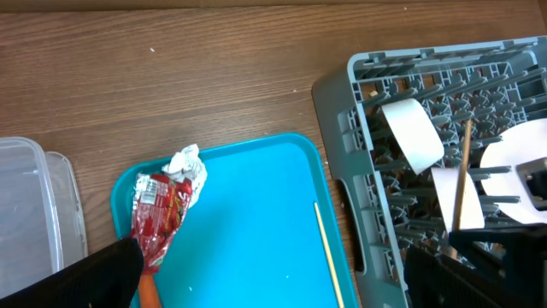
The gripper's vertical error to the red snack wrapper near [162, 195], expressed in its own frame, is 13 centimetres down.
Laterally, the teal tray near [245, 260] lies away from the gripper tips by 4 centimetres left.
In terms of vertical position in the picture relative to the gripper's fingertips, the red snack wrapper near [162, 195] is further up.
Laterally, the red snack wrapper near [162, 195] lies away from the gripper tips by 14 centimetres left.
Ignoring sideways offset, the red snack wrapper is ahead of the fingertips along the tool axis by 22 centimetres.
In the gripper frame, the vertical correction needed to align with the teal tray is 24 centimetres down.
